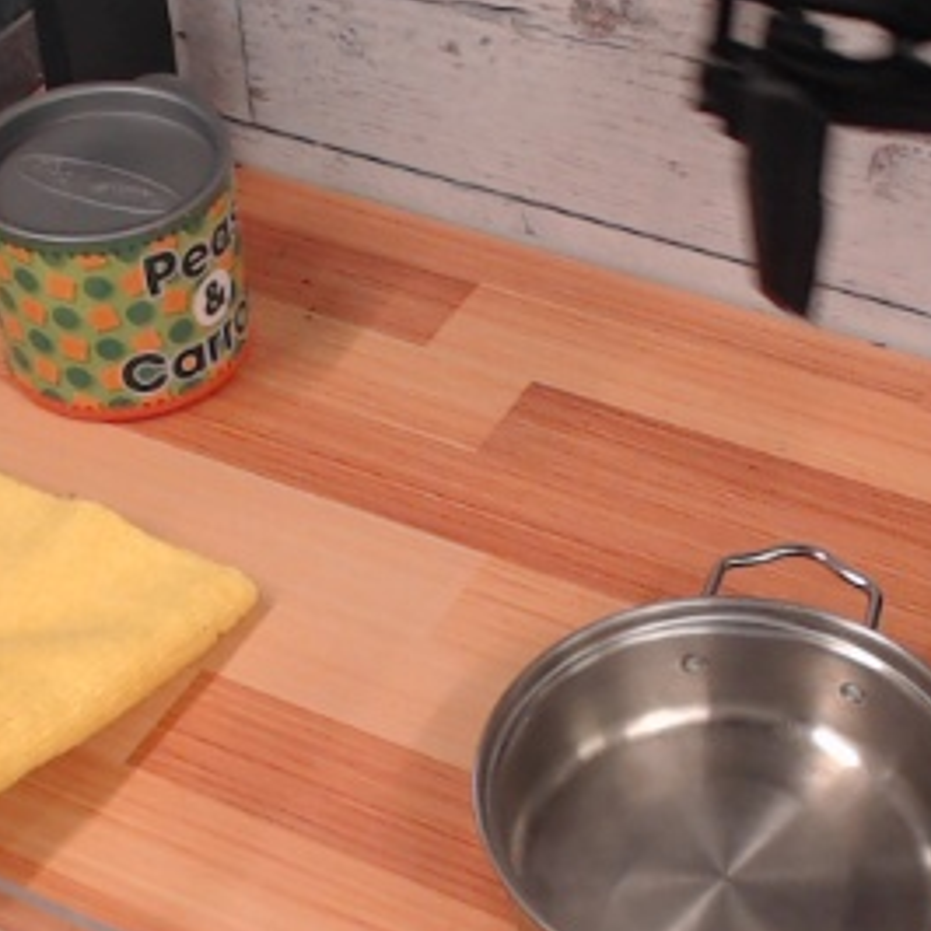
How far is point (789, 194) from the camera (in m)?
0.405
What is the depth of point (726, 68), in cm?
40.0
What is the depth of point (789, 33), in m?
0.395
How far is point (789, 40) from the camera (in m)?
0.393
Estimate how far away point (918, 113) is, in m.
0.399
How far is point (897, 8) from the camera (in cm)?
38.0
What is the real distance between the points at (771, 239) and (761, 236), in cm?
0.2
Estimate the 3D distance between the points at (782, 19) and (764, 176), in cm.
2.9
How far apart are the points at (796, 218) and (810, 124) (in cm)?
2.1
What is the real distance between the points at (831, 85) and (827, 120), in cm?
0.8
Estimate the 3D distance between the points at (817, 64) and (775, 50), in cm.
1.1
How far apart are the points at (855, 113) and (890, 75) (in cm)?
0.9
